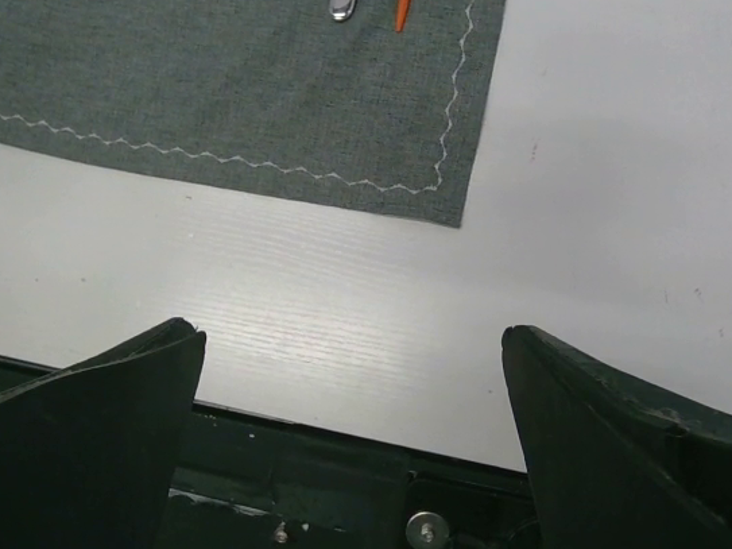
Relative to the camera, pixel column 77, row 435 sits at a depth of 3.3 inches.
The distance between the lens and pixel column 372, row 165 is 13.8 inches.
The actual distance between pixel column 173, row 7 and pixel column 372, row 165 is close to 7.1 inches.
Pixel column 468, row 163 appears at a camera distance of 13.5 inches.
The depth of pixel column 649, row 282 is 13.3 inches.
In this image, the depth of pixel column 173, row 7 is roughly 14.2 inches.
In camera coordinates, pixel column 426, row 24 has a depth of 13.4 inches.
